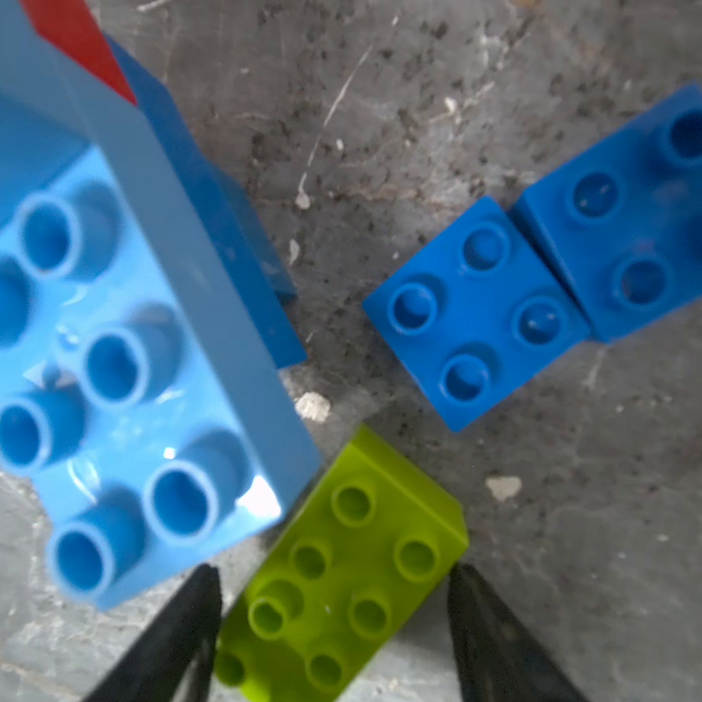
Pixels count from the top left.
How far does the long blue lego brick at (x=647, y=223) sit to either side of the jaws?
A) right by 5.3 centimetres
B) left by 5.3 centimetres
A

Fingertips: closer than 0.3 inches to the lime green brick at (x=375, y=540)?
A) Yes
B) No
B

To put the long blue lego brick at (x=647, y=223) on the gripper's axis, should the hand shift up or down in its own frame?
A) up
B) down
A

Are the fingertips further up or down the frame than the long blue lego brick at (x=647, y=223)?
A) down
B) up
A

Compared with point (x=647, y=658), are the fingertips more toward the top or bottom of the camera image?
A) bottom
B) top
B

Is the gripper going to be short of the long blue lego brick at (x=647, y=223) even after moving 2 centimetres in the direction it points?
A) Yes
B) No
B

